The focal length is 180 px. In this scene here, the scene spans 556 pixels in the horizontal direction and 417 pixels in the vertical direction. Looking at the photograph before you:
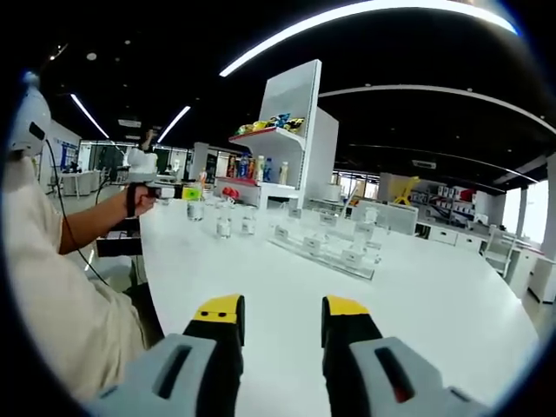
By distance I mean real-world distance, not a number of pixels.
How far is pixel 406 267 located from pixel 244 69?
3.404 m

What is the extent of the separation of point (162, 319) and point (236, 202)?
104.7 centimetres

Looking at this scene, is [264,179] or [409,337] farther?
[264,179]

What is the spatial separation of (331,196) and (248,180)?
6.537 feet

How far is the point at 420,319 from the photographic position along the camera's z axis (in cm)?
20.6

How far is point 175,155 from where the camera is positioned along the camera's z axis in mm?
5425

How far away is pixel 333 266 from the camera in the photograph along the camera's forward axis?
16.47 inches

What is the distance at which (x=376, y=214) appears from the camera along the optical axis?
426 millimetres

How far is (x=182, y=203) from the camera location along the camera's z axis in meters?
0.924

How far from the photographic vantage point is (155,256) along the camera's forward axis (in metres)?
0.307

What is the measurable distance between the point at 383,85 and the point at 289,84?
5.745 feet

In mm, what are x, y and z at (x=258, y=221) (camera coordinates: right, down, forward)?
(-116, 56, 796)

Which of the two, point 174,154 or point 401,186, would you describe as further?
point 174,154

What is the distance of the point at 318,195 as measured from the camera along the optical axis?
3.560 meters

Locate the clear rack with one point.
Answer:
[321, 248]

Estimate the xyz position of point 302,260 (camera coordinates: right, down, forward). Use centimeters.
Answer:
(4.4, 12.8, 44.8)

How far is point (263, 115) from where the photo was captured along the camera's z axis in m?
1.696

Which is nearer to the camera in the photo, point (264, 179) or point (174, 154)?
point (264, 179)
